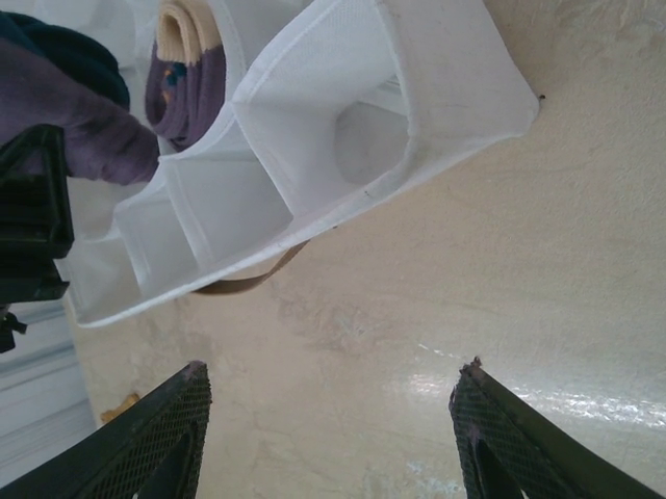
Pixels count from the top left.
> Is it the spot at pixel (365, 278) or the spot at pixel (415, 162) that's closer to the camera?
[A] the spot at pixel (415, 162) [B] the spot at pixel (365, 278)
A
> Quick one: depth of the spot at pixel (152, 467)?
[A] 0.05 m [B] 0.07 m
B
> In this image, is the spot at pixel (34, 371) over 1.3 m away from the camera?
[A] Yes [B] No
B
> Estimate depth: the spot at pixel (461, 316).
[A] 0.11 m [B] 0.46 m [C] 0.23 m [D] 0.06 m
C
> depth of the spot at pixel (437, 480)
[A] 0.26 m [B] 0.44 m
A
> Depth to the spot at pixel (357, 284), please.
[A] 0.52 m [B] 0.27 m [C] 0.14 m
B
